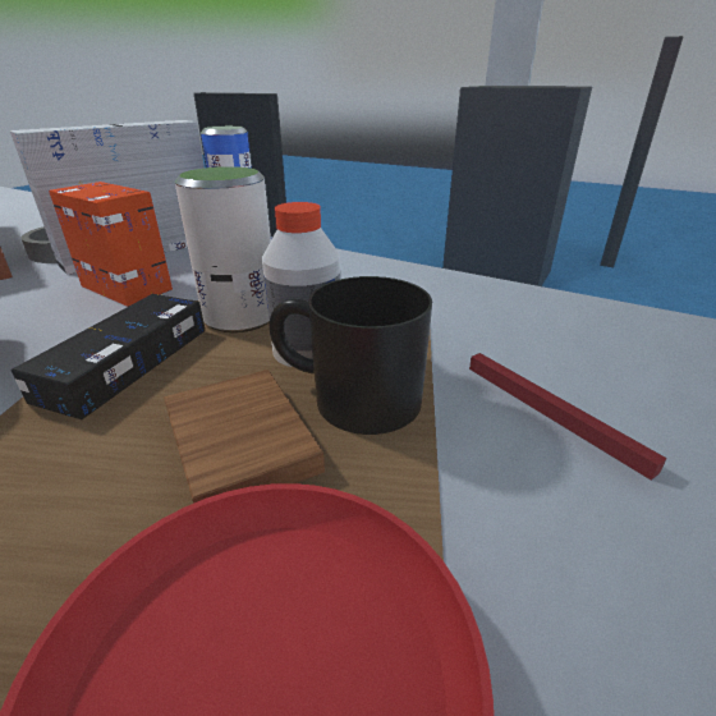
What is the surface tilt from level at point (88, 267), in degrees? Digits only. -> 90
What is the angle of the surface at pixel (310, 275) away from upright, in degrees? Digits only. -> 1
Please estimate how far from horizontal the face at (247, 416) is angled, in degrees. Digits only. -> 0
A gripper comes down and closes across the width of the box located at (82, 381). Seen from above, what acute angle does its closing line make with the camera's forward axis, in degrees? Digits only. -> 69
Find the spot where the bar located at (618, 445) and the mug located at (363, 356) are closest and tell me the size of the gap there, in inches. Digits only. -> 2
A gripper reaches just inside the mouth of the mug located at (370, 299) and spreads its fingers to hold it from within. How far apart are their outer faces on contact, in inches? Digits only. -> 3
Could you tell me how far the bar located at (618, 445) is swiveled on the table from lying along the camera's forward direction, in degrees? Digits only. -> 34
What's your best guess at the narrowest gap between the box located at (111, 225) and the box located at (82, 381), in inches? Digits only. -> 2
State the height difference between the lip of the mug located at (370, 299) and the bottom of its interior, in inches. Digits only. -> 3
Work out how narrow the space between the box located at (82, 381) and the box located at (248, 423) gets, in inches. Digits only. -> 2
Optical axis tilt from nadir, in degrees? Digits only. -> 58
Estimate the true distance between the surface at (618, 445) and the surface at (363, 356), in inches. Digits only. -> 6
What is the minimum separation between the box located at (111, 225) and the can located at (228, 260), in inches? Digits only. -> 3
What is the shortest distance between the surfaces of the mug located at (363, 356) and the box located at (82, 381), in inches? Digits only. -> 4
